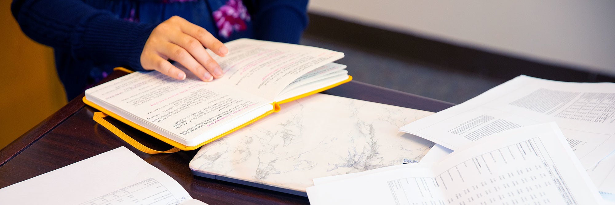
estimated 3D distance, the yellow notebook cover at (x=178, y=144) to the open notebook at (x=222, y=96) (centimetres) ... 11.4
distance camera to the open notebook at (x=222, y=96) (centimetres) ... 72.3
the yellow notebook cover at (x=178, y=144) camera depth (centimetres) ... 63.3
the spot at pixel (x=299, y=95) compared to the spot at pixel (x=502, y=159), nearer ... spot at pixel (x=502, y=159)
